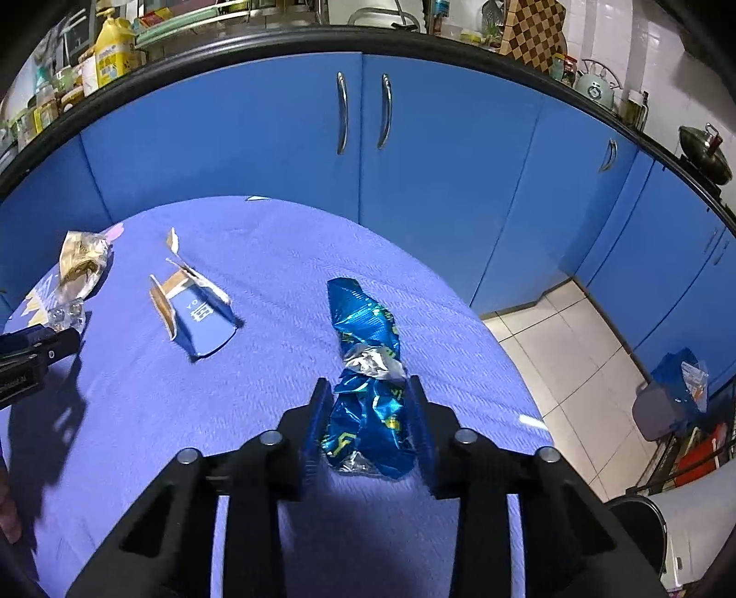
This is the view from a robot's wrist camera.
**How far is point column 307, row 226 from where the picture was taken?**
roughly 219mm

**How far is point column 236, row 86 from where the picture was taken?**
roughly 216mm

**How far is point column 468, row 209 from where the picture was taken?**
roughly 515mm

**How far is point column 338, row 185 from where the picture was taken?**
roughly 377mm

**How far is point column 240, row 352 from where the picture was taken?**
roughly 144mm

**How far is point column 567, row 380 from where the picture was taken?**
roughly 775mm

